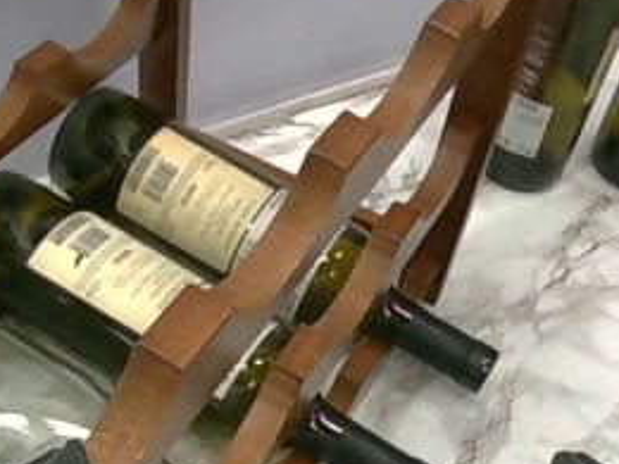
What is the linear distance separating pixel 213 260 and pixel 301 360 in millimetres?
184

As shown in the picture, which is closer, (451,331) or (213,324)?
(213,324)

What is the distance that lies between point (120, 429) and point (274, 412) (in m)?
0.14

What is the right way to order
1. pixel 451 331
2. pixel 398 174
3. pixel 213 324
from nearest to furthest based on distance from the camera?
pixel 213 324
pixel 451 331
pixel 398 174

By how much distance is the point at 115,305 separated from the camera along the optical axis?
484 mm

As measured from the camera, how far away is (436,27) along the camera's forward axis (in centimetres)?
36.7

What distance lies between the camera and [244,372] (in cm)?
47.1

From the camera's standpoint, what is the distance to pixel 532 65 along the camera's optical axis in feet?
2.12

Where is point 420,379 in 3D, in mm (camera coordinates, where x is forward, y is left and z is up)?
(575, -69, -92)

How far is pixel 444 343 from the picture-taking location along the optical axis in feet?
1.79

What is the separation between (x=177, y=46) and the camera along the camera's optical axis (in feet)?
1.99

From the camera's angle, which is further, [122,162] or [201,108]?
[201,108]

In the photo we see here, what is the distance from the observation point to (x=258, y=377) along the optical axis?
473 mm

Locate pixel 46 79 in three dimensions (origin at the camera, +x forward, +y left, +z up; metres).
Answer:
(0.499, 0.134, 0.076)

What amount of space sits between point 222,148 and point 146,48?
0.291 feet

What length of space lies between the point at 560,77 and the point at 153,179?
288 mm

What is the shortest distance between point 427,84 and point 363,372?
8.21 inches

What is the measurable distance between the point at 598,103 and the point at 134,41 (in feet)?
1.35

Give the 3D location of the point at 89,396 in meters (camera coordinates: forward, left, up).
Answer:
(0.455, 0.107, -0.081)

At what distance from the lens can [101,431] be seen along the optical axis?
0.777 feet

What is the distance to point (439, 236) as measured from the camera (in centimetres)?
57.8

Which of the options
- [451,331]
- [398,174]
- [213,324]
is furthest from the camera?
[398,174]

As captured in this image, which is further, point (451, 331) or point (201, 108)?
point (201, 108)
